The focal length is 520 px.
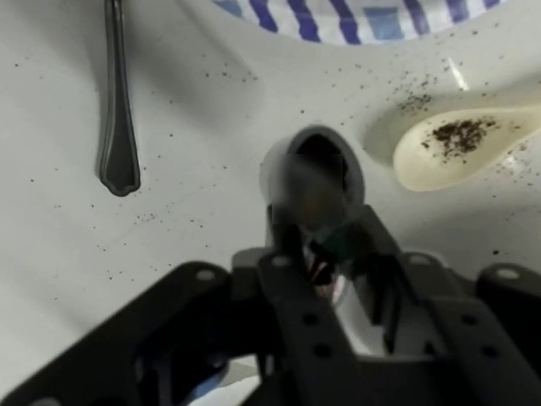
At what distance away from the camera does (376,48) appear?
20.8cm

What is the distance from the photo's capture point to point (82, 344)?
9.4 centimetres

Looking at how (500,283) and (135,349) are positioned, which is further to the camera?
(500,283)

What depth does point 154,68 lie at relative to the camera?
0.222 meters

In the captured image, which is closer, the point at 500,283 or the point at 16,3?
the point at 500,283

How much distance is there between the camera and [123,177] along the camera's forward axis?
26.0cm

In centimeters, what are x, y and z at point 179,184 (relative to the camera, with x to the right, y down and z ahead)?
(-4.7, -0.9, 26.2)

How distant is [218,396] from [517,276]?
263 millimetres

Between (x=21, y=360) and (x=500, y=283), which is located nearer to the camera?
(x=500, y=283)

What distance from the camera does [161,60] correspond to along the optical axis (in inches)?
8.64

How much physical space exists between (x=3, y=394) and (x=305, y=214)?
0.396m

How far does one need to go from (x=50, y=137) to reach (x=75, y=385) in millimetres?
195

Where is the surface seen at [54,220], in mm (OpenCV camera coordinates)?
(-124, 10, 289)

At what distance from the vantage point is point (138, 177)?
260 millimetres

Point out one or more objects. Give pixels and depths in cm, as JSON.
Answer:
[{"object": "dark-specked spoon", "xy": [534, 117], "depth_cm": 20.9}]

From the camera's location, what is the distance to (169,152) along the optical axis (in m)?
0.250

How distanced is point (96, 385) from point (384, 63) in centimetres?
16.9

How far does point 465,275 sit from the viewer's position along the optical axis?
0.911 ft
